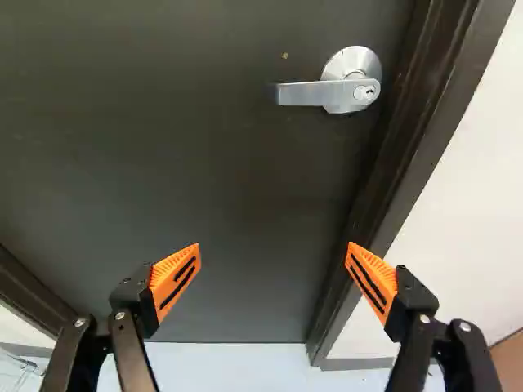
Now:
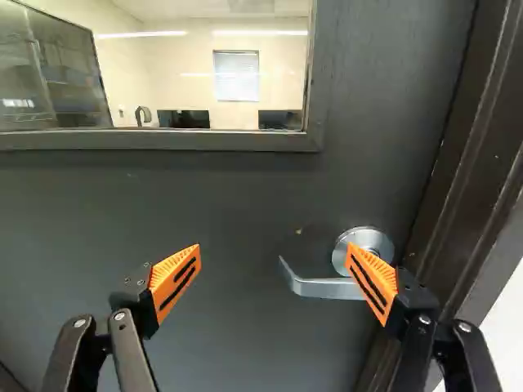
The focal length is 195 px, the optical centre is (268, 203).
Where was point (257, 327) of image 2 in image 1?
[249, 179]
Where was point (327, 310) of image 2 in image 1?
[314, 158]
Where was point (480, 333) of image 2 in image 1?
on the gripper
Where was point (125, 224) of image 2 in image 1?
[110, 46]
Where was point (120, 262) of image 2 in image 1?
[110, 99]
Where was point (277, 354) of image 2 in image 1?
[268, 210]
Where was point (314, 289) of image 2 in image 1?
[300, 88]
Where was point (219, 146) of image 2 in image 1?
out of view
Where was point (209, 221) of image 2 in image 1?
[196, 37]
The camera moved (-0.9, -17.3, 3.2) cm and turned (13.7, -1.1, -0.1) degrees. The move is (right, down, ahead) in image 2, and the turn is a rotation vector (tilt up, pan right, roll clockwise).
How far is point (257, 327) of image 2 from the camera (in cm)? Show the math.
In image 1: (249, 179)
Lens distortion: small
With the camera's turn undone = (249, 179) rotated by (-13.7, 1.1, 0.1) degrees = (253, 226)
Disparity in y = 226 - 327 = -101 px
Pixels from centre = 226 - 203 = 23 px
Depth = (focal length * move down - pixels from centre * move ahead) / disparity = (195 * (-17.3) - 23 * 3.2) / (-101) = (-3373.5 - 73.6) / (-101) = -3447.1 / (-101) = 34.1 cm
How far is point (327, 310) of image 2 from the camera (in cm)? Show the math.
In image 1: (314, 158)
Lens distortion: small
With the camera's turn undone = (314, 158) rotated by (-13.7, 1.1, 0.1) degrees = (317, 205)
Disparity in y = 205 - 310 = -105 px
Pixels from centre = 205 - 203 = 2 px
Depth = (focal length * move down - pixels from centre * move ahead) / disparity = (195 * (-17.3) - 2 * 3.2) / (-105) = (-3373.5 - 6.4) / (-105) = -3379.9 / (-105) = 32.2 cm
